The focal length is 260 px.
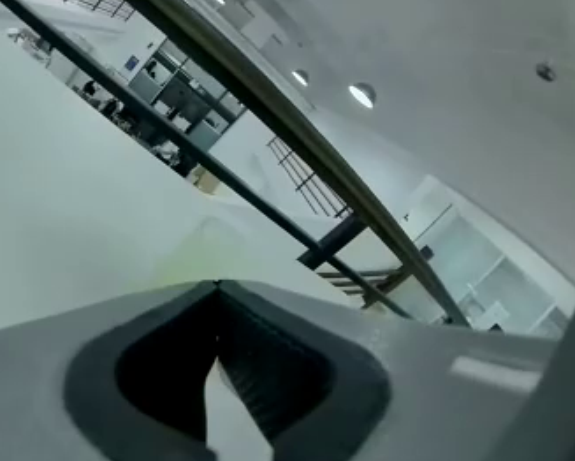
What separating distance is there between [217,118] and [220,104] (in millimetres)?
426

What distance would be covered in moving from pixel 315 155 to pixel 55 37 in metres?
0.665

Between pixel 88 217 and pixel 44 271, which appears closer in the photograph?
pixel 44 271

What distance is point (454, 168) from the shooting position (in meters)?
4.567

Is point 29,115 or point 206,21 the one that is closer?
point 29,115

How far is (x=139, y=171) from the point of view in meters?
0.363

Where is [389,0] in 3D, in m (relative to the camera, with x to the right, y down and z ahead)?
(1.621, -2.982, 2.800)

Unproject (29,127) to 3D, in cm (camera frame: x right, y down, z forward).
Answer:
(-29.8, -10.4, 19.9)

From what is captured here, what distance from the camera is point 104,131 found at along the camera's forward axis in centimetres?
33.3

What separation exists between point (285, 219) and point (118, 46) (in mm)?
6990

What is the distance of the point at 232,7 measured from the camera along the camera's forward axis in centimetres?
455.8

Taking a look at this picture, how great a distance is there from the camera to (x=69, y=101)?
0.939ft

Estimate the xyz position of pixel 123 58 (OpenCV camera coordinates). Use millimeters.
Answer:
(-3947, -4133, 4751)

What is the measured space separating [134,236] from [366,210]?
68.1cm

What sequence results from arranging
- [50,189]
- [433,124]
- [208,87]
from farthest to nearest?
[208,87] > [433,124] > [50,189]

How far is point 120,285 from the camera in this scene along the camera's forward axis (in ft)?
0.743

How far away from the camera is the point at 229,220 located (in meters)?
0.546

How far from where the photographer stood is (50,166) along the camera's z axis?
21.0 cm

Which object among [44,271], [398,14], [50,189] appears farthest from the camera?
[398,14]

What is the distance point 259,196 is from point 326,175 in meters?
0.185

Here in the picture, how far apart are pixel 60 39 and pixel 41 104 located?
266 millimetres

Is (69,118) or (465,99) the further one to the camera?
(465,99)

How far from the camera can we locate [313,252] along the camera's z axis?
89.1 centimetres
